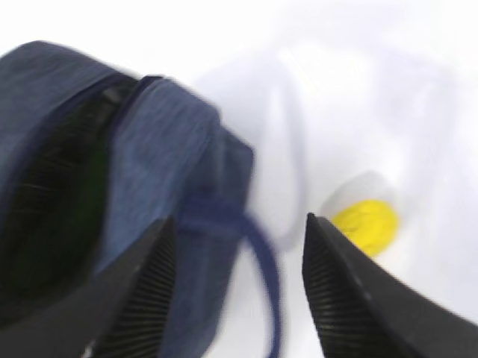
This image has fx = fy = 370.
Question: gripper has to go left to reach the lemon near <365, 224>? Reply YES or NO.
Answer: NO

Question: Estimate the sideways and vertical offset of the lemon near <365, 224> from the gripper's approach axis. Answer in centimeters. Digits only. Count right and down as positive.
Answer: (11.0, 9.9)

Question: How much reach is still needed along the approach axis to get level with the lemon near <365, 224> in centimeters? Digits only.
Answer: 15.8

